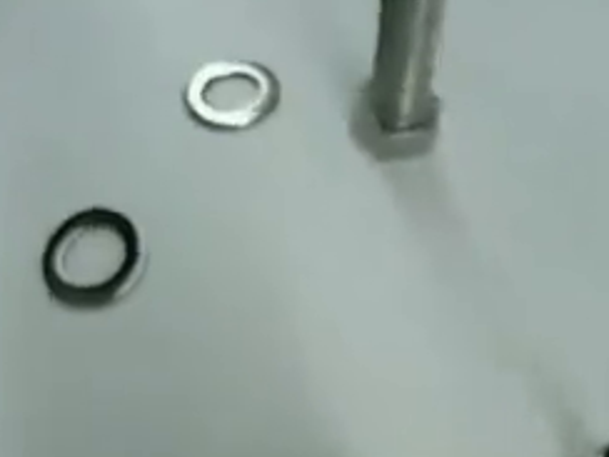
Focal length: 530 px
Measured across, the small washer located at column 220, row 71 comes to 36 mm.
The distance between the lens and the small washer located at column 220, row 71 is 203 mm.
